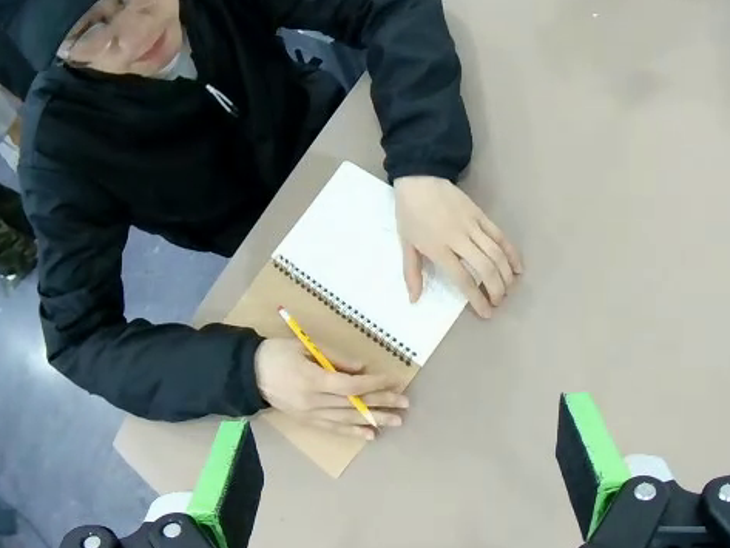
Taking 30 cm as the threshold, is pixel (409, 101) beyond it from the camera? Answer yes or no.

yes

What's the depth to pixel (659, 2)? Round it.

Depth: 58 cm.

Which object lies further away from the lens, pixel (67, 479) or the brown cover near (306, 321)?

Pixel (67, 479) is deeper.

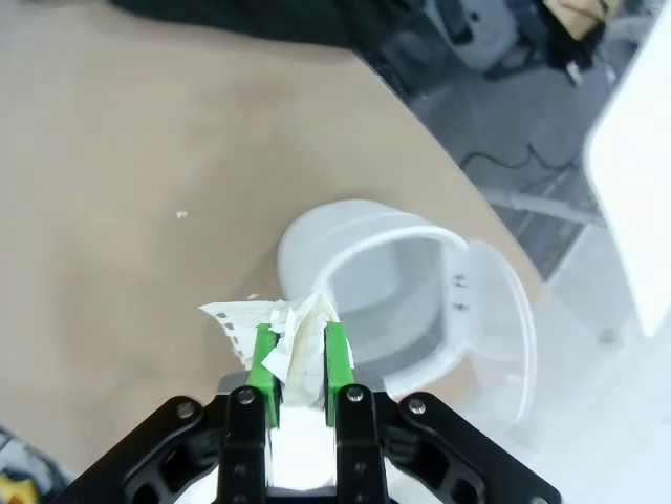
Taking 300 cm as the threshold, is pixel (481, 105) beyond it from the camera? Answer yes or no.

no

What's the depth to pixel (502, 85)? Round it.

Depth: 136 cm.

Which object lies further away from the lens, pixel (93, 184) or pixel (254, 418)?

Pixel (93, 184) is deeper.

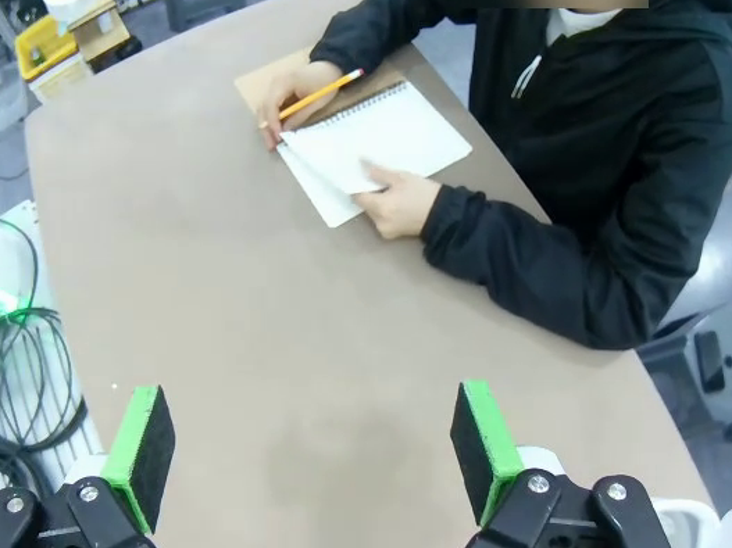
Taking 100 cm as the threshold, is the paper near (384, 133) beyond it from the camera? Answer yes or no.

no

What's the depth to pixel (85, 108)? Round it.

Depth: 66 cm.

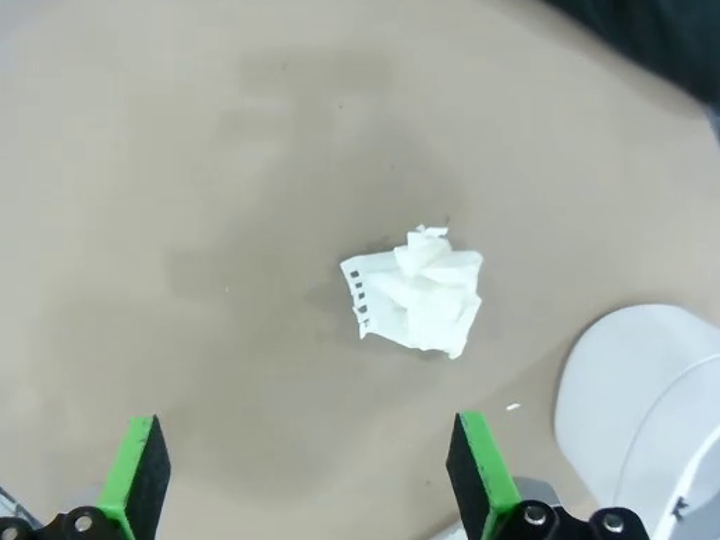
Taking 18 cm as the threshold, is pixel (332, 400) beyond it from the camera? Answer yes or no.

yes

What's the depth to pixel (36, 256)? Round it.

Depth: 26 cm.

